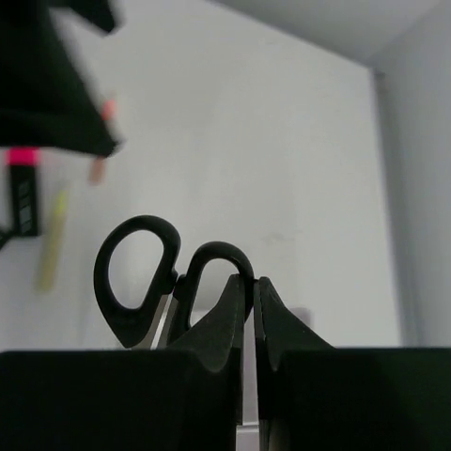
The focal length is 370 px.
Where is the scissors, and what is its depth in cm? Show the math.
Position in the image: (133, 326)
Opposite edges: (97, 299), (241, 250)
Span in the image = sqrt((241 - 97)^2 + (299 - 250)^2) = 152 px
Real span: about 6.2 cm
Distance from the camera = focal length * real span / span in the image = 370 * 6.2 / 152 = 15.1 cm
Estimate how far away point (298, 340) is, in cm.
8.3
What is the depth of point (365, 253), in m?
0.573
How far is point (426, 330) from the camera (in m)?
0.607
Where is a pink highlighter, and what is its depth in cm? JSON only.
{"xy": [21, 159], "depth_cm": 35.9}
